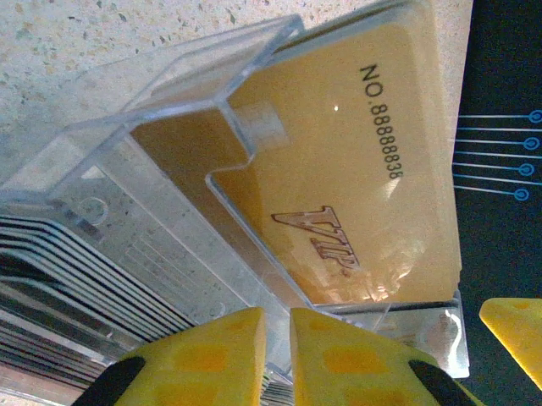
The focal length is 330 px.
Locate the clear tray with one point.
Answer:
(170, 101)

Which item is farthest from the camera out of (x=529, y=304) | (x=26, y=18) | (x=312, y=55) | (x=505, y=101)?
(x=505, y=101)

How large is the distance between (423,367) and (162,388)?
47 mm

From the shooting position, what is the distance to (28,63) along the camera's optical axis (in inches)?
4.21

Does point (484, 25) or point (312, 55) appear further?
point (484, 25)

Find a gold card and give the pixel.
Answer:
[339,169]

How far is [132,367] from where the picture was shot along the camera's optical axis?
60mm

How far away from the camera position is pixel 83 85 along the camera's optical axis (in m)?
0.110

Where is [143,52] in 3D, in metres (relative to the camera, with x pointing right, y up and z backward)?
(-0.052, 0.061, -0.133)

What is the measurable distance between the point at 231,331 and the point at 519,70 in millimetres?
567

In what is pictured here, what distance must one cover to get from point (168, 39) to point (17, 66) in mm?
58

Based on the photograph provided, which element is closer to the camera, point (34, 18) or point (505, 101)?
point (34, 18)

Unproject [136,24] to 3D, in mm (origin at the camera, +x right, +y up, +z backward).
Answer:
(-53, 71, -130)

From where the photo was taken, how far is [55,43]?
11.1 centimetres

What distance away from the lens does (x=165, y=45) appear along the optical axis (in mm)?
140

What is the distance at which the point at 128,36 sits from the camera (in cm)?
12.8

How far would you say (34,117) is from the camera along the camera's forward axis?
10.6 centimetres

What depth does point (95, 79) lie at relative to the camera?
11.1 centimetres
